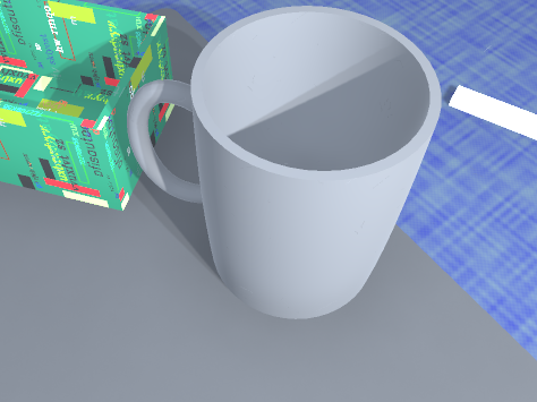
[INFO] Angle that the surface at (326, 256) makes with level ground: 89°
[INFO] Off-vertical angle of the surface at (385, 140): 1°
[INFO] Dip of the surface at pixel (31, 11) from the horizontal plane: 90°
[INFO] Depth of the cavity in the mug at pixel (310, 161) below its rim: 11 cm
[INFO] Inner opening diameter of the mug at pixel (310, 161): 9 cm
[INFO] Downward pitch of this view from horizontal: 54°
